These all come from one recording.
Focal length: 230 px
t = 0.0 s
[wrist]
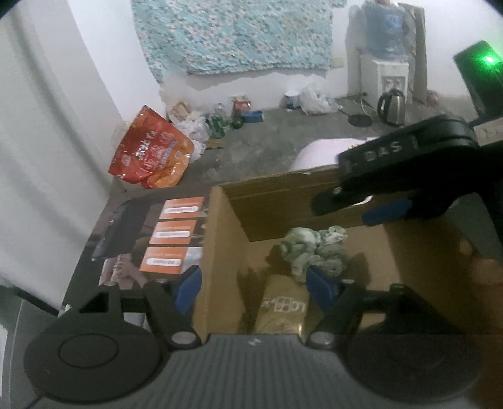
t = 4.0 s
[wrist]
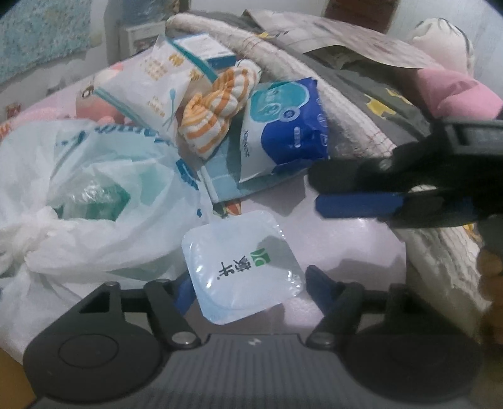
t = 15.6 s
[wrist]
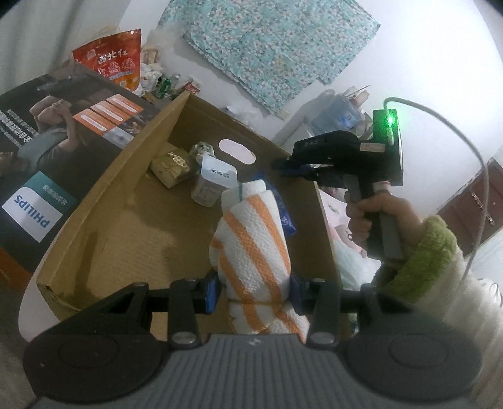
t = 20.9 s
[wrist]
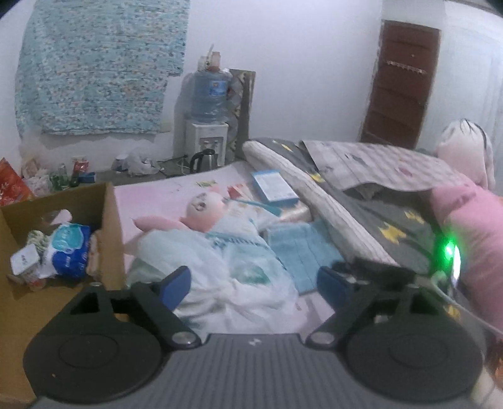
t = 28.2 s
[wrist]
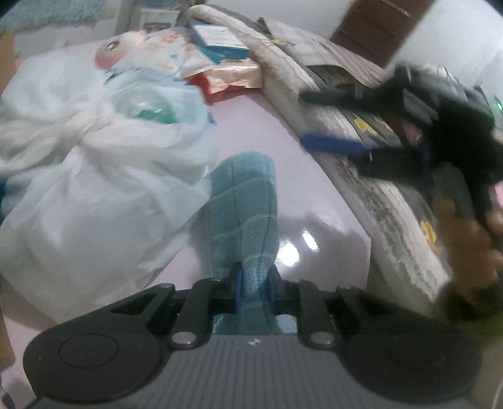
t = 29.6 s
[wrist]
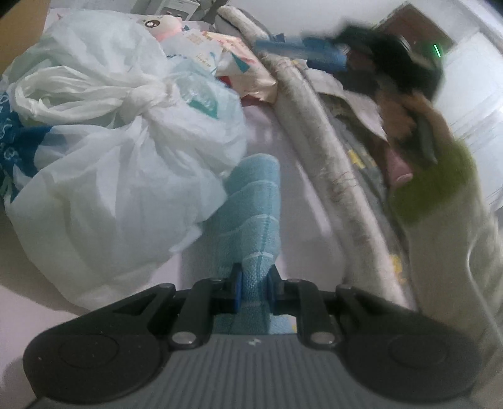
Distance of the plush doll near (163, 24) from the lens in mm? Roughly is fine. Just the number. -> 204
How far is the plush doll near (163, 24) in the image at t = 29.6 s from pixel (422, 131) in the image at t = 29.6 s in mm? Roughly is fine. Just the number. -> 333
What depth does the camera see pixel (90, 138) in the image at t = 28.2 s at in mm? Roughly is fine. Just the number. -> 93
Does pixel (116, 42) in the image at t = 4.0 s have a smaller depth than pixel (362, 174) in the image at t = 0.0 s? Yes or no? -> no
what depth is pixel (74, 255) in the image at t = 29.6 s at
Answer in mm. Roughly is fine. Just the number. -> 89
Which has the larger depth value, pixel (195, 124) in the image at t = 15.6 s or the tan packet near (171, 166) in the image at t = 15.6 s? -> pixel (195, 124) in the image at t = 15.6 s
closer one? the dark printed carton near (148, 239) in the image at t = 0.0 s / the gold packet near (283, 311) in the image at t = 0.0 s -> gold packet
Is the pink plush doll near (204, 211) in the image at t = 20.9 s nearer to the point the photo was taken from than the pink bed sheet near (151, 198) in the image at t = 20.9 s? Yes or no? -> yes
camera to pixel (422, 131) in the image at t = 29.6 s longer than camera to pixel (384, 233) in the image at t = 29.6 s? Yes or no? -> no
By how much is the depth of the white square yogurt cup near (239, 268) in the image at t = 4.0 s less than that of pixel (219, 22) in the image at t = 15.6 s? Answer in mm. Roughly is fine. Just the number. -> 1131
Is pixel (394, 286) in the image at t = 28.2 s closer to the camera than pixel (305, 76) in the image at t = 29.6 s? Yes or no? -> yes
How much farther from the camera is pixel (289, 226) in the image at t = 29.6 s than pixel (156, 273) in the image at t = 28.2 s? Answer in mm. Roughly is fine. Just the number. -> 110
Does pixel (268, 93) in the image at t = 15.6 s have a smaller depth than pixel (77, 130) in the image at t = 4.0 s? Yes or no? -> no
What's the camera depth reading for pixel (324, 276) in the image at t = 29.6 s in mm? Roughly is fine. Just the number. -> 276
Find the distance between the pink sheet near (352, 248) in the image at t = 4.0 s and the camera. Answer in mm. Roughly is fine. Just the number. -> 227
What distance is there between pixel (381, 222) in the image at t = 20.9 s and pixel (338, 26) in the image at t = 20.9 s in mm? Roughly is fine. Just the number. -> 2249
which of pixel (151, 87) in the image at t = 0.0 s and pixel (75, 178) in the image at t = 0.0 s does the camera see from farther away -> pixel (151, 87) in the image at t = 0.0 s
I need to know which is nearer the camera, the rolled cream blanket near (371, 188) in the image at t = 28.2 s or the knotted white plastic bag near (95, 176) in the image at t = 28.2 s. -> knotted white plastic bag
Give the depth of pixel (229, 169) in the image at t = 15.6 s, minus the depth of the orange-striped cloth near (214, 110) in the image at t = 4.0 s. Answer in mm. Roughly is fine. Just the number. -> 165
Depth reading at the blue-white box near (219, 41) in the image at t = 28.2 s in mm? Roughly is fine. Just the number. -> 284
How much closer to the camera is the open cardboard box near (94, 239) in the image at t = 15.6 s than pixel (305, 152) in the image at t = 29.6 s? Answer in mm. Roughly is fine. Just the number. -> 162
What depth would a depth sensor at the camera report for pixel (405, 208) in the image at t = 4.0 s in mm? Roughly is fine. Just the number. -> 138
